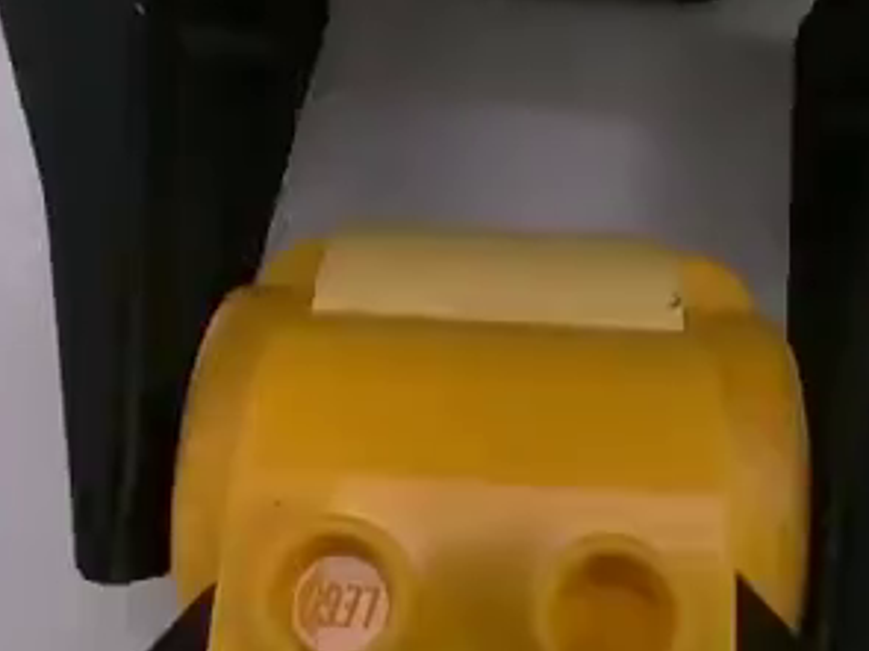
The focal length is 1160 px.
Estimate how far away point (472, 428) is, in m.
0.077
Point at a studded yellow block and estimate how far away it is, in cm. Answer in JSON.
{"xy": [490, 466], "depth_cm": 7.5}
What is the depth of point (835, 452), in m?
0.093
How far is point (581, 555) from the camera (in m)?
0.071
